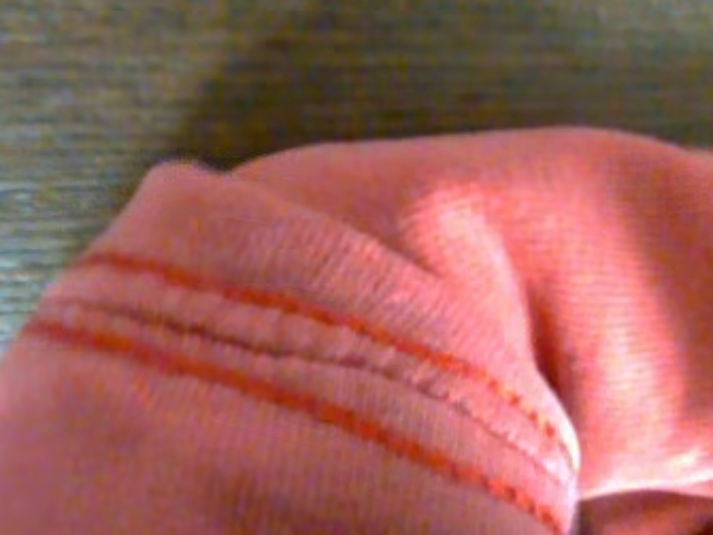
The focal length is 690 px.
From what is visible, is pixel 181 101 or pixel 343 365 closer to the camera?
pixel 343 365

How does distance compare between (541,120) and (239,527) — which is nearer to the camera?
(239,527)

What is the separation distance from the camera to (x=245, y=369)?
0.180 feet

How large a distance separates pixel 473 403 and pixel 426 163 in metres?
0.024

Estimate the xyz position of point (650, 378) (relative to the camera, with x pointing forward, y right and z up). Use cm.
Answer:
(6.3, 2.8, -1.1)

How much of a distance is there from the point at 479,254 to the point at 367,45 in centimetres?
3.1

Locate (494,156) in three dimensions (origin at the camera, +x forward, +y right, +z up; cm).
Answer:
(6.8, 1.4, 1.1)

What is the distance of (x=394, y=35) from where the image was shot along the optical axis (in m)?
0.079

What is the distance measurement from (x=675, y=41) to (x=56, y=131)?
0.073 metres

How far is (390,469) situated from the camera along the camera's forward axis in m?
0.053

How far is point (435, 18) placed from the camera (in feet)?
0.258

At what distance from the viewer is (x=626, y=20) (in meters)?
0.081

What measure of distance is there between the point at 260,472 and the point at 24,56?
5.2 cm

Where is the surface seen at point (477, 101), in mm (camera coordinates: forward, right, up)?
(82, 15, 20)

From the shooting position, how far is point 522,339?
6.2 cm

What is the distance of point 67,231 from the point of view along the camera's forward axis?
0.274 ft

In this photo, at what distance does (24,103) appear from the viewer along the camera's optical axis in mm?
79

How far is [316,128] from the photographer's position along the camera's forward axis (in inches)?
3.21
